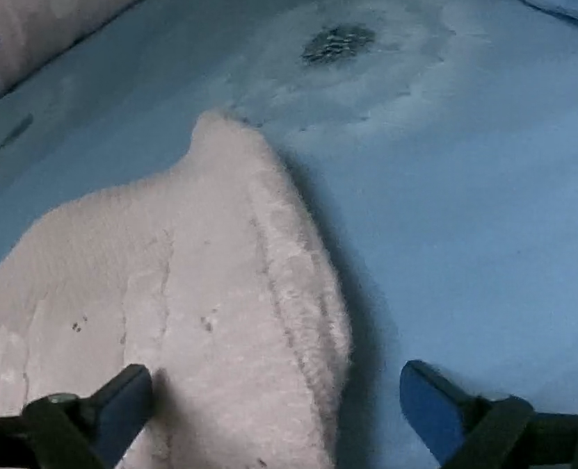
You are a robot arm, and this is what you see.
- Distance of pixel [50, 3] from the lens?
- About 54.3 cm.
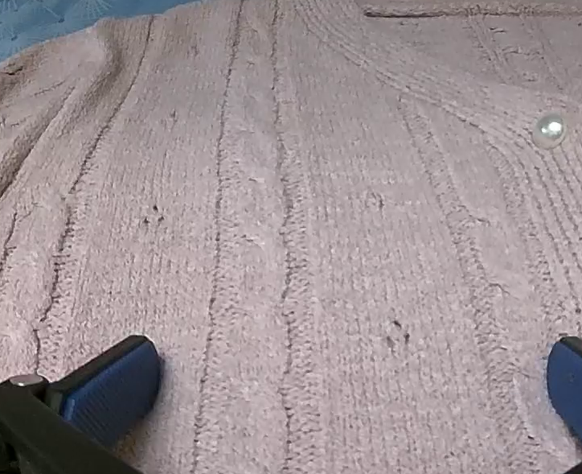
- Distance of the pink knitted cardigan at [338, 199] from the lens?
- About 18.6 cm.
